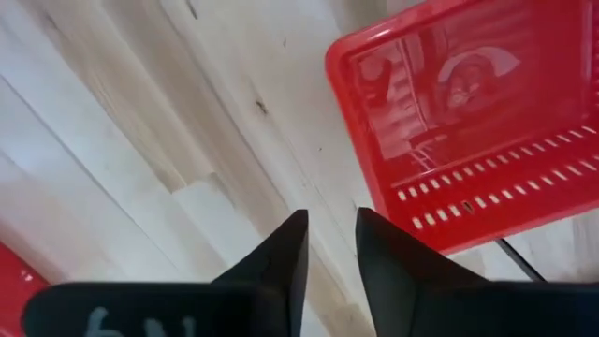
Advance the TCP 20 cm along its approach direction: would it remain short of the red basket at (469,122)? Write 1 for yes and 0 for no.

0

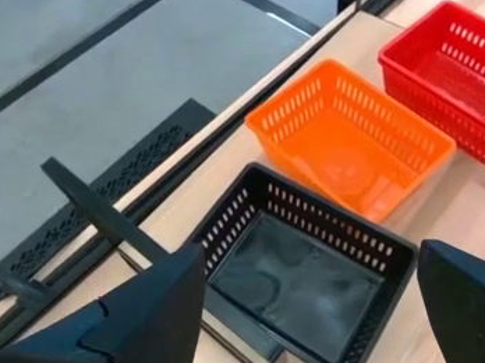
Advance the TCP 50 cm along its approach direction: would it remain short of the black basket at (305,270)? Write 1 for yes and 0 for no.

0

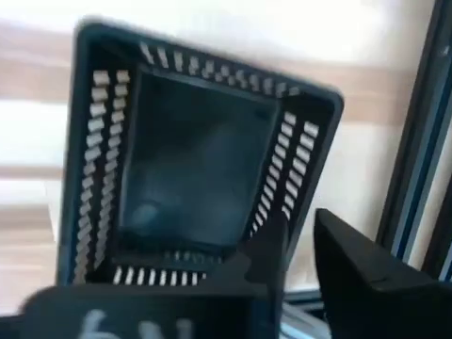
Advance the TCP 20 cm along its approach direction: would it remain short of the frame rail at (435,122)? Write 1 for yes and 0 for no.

0

